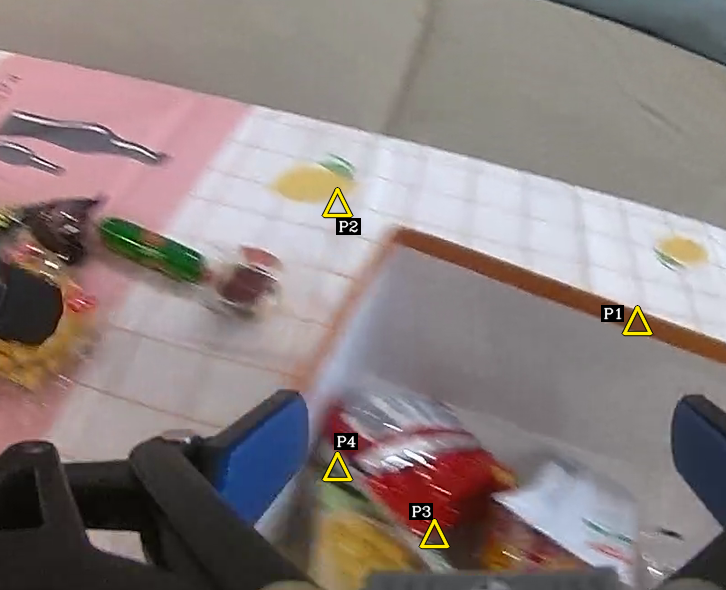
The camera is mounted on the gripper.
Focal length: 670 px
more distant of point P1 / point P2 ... point P2
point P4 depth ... 28.5 centimetres
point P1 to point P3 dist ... 14.1 centimetres
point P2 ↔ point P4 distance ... 28.8 centimetres
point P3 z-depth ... 27.5 centimetres
